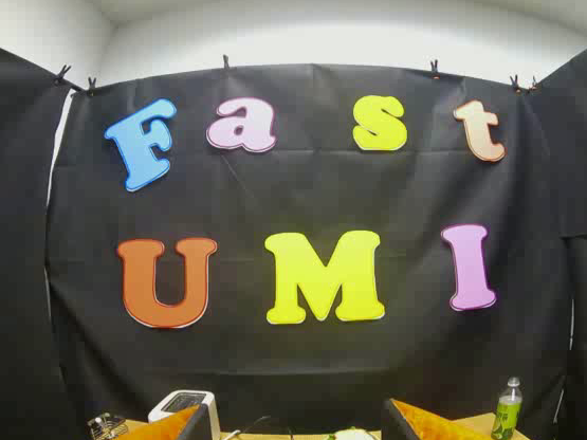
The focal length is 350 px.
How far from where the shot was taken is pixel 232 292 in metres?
0.898

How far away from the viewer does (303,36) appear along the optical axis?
4.235ft

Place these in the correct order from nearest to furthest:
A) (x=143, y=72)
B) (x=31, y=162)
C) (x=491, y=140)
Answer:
(x=31, y=162) → (x=491, y=140) → (x=143, y=72)

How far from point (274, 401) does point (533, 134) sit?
1.373m

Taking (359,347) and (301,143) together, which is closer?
(359,347)

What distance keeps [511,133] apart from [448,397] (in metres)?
1.062

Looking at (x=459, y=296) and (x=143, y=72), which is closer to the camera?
(x=459, y=296)

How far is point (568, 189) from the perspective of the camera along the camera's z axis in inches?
34.79

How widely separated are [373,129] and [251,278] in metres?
0.657

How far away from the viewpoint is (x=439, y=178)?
98.8 cm

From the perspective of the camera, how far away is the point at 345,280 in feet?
3.015

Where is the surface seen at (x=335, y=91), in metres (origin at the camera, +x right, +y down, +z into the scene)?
(0.140, -0.507, 1.085)

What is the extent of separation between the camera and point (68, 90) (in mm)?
934

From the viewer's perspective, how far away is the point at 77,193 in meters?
0.921

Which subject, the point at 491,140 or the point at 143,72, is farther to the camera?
the point at 143,72

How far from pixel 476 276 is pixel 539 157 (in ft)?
1.937

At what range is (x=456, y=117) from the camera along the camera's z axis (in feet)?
3.468

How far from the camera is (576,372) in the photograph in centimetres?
67.5

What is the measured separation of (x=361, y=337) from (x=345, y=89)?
36.02 inches

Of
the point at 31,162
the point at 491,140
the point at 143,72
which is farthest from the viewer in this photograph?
the point at 143,72

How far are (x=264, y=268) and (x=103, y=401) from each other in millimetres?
698

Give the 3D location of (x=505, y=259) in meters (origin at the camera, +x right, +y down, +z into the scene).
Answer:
(0.670, 0.122, 0.916)

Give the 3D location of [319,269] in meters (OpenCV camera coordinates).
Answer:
(0.074, 0.154, 0.927)
